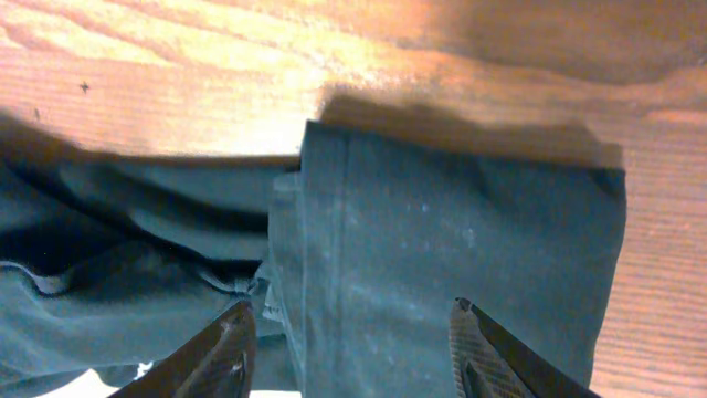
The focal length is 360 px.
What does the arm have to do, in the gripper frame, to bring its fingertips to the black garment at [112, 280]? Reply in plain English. The TCP reaches the black garment at [112, 280] after a tool-frame translation of 136 millimetres left, 56 millimetres down and 92 millimetres forward.
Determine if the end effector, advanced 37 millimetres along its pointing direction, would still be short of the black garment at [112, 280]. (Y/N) Y
